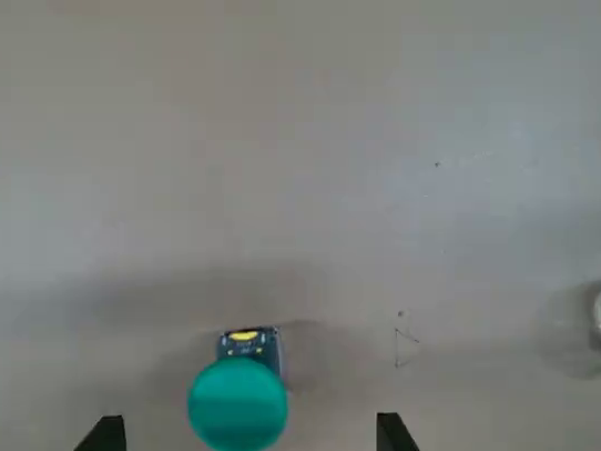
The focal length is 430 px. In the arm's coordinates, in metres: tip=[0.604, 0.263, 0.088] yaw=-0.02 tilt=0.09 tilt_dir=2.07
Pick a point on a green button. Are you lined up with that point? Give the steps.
Green button: pixel (237, 404)
Where the gripper would land: (257, 408)
Gap right in the image ≈ -0.007 m
Gap up in the image ≈ 0.002 m
Image right, in the arm's axes = (cos(yaw), sin(yaw)) = (cos(-0.02), sin(-0.02)) = (1.000, -0.020)
Image up, in the arm's axes = (-sin(yaw), cos(yaw)) = (0.020, 1.000)
Move = gap right * image right + gap up * image up = -0.007 * (1.000, -0.020) + 0.002 * (0.020, 1.000) = (-0.007, 0.002) m
New position = tip + move = (0.604, 0.263) + (-0.007, 0.002) = (0.597, 0.265) m
Length of the move = sqrt((-0.007)^2 + 0.002^2) = 0.007 m
Lined up (within 0.02 m)? 0.007 < 0.02, so yes
